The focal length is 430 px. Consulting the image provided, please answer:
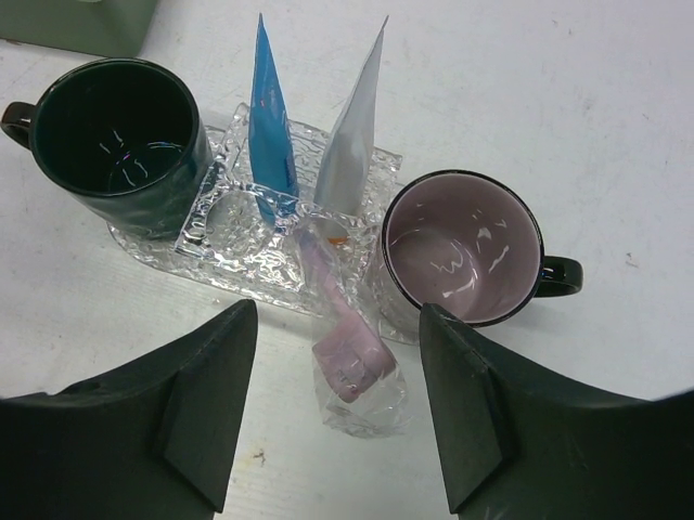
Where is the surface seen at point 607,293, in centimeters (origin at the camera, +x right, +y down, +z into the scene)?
(20.0, 2.6, 32.2)

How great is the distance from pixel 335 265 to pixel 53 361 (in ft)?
0.671

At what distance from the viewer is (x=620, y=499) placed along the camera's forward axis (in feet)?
0.161

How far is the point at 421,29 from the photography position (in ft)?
1.238

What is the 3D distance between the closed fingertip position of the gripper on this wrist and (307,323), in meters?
0.153

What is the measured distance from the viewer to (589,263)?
0.328 meters

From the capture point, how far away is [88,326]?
0.935ft

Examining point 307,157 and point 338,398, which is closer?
point 338,398

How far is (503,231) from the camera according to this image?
254 millimetres

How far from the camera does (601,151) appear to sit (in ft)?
1.174

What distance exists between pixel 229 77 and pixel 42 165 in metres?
0.173

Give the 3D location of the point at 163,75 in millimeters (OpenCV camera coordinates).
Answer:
(-105, -106, 244)

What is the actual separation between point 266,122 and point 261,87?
0.015 meters

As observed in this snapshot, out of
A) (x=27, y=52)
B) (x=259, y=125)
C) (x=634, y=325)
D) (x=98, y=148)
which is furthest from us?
(x=27, y=52)

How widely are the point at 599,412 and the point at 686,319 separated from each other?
1.186 ft

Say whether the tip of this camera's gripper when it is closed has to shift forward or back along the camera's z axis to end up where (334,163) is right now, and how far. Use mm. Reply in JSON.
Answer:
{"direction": "forward", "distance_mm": 33}

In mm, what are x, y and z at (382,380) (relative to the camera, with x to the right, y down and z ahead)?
(11, 37, 129)

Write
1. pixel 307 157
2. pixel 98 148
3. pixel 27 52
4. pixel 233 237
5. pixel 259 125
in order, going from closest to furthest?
pixel 259 125 → pixel 233 237 → pixel 307 157 → pixel 98 148 → pixel 27 52

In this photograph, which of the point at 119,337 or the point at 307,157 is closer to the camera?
the point at 307,157

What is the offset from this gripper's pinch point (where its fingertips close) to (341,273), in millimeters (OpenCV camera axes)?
(1, -11, 72)

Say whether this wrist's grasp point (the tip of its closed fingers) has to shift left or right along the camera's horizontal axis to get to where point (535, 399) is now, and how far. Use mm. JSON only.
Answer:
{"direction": "right", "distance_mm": 33}

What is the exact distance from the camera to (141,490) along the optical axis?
69mm

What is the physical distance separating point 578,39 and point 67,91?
416 mm

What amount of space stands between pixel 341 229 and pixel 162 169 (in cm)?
16.0

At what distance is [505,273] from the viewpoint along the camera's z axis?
25.8 centimetres

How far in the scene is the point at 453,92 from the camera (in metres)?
0.361

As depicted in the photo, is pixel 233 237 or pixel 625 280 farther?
pixel 625 280
